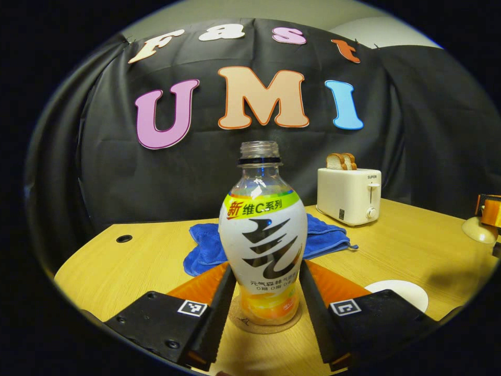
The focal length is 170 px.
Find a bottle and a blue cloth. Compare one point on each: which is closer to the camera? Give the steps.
Bottle: pixel (262, 222), depth ≈ 9.0 cm
Blue cloth: pixel (327, 241), depth ≈ 26.5 cm
Depths: 9.0 < 26.5
Closer: bottle
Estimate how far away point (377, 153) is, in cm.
69.8
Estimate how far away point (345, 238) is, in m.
0.27
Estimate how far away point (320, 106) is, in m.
0.61
